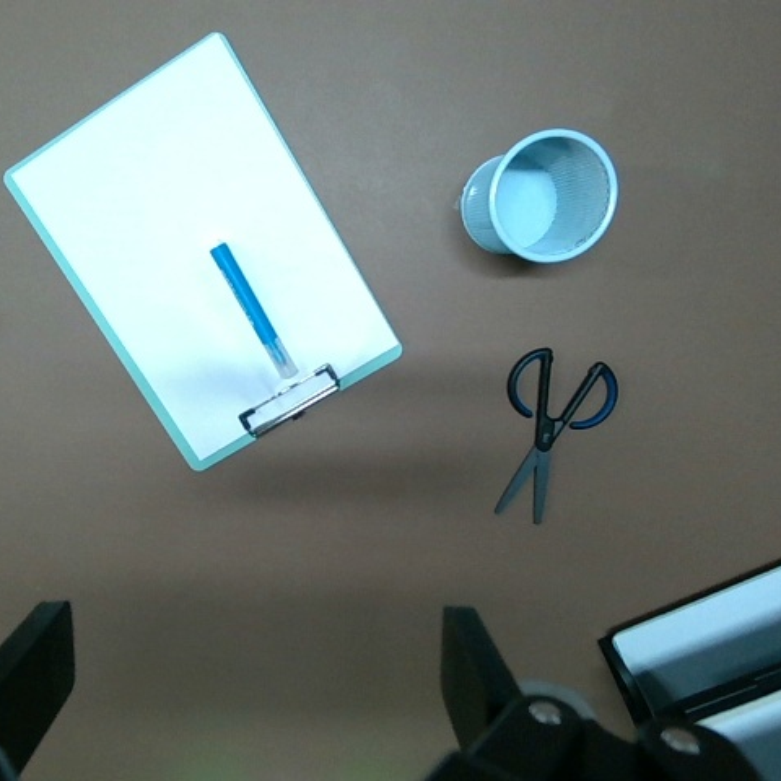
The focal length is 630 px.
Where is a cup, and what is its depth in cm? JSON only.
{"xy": [537, 204], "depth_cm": 52.5}
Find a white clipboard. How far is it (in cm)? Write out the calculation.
Pixel: (179, 170)
Endpoints: (110, 103), (308, 406)
Span in pixels = sqrt((308 - 110)^2 + (406 - 103)^2) = 362 px
True span: about 30.5 cm
Distance from the camera = focal length * true span / span in pixels = 630 * 30.5 / 362 = 53.1 cm
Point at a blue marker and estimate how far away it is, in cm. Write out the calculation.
Pixel: (223, 256)
Endpoints: (217, 246), (291, 376)
Span in pixels = sqrt((291 - 217)^2 + (376 - 246)^2) = 150 px
True span: about 12.9 cm
Distance from the camera = focal length * true span / span in pixels = 630 * 12.9 / 150 = 54.2 cm
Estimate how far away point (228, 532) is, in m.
0.60
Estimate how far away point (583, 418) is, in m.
0.57
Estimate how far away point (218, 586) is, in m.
0.61
